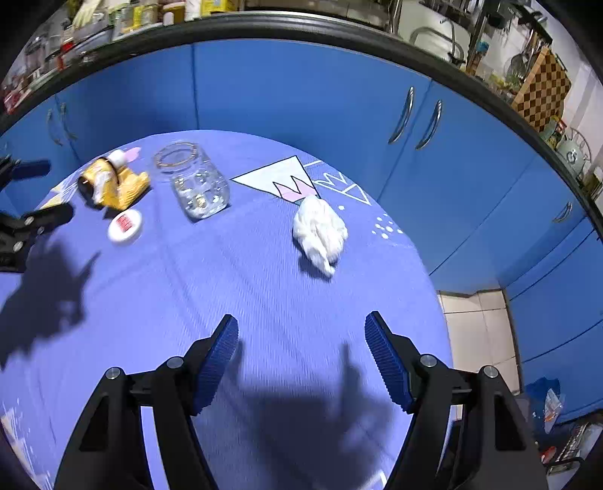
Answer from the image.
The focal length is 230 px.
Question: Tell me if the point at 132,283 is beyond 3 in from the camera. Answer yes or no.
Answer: Yes.

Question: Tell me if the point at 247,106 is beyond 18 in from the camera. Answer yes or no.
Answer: No.

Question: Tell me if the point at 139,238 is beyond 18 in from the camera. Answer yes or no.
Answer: No.

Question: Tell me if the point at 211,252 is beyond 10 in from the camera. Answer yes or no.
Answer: No.

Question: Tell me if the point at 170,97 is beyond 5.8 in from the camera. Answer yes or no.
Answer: Yes.

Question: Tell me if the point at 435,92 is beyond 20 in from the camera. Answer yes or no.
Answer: No.

